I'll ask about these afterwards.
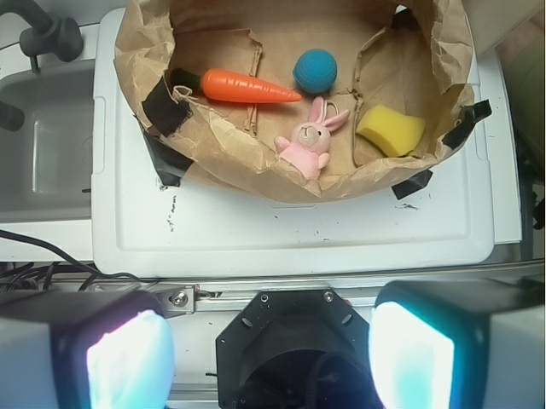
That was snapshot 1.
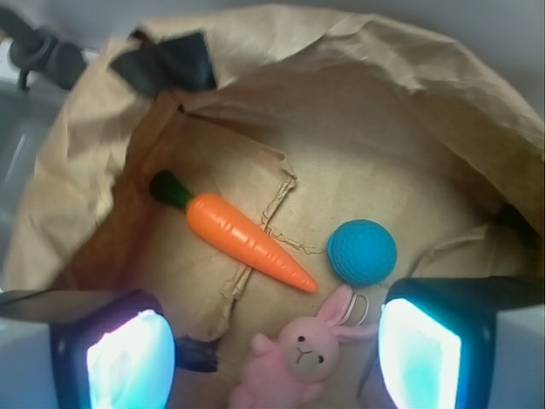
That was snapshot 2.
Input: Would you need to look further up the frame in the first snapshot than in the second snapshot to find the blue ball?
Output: Yes.
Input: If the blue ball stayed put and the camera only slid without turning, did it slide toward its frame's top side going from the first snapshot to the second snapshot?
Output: Yes.
